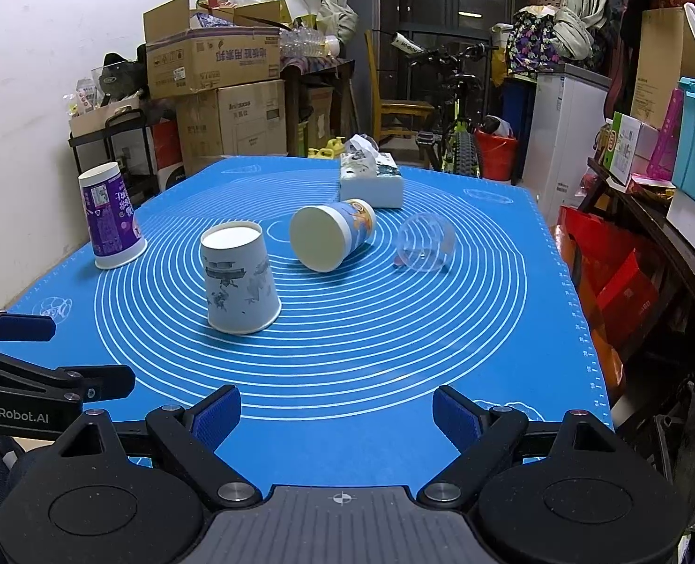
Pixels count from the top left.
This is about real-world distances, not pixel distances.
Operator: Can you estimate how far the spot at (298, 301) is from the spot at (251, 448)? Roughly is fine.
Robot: ~6 inches
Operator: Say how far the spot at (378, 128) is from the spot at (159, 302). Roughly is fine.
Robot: ~80 inches
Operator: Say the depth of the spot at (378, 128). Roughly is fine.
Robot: ~81 inches
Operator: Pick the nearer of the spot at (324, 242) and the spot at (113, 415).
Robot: the spot at (113, 415)
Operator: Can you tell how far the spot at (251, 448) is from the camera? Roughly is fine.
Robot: ~8 inches
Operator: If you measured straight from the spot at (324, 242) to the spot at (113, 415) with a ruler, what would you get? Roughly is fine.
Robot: ~10 inches
